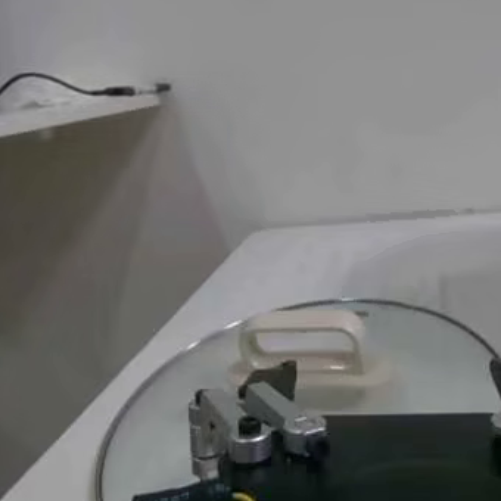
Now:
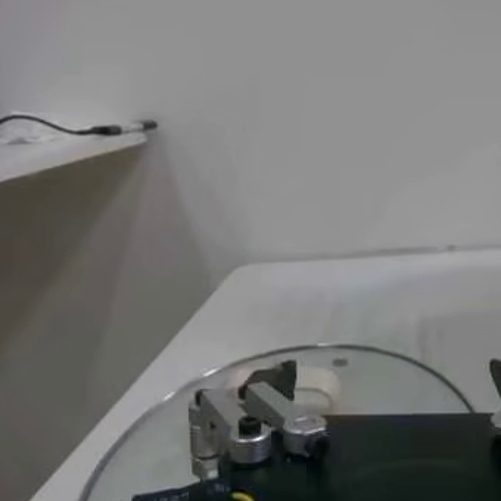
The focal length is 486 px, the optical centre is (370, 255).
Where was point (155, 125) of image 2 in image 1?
[168, 88]
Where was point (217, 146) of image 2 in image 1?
[231, 109]
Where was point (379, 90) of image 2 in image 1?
[395, 47]
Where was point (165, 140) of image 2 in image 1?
[179, 103]
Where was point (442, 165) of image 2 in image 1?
[460, 125]
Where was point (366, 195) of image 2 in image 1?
[382, 157]
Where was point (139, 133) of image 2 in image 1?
[152, 95]
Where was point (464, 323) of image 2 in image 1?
[485, 279]
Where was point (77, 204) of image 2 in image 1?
[92, 170]
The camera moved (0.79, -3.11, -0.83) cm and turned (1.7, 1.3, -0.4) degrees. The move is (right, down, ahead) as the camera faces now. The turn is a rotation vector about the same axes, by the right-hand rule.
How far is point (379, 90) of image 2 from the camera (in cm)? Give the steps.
In image 1: (395, 47)
Lens distortion: small
Corrected for the turn = (395, 47) rotated by (-1.7, -1.3, 0.4) degrees = (385, 64)
Disparity in y = 64 - 90 = -26 px
Pixels from centre = 64 - 255 = -191 px
Depth = (focal length · move down - pixels from centre · move ahead) / disparity = (486 · (-3.11) - (-191) · (-0.83)) / (-26) = (-1511.46 - 158.53) / (-26) = -1669.99 / (-26) = 64.2 cm
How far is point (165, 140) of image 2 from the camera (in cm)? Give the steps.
In image 1: (179, 103)
Lens distortion: small
Corrected for the turn = (179, 103) rotated by (-1.7, -1.3, 0.4) degrees = (169, 116)
Disparity in y = 116 - 140 = -24 px
Pixels from centre = 116 - 255 = -139 px
Depth = (focal length · move down - pixels from centre · move ahead) / disparity = (486 · (-3.11) - (-139) · (-0.83)) / (-24) = (-1511.46 - 115.37) / (-24) = -1626.83 / (-24) = 67.8 cm
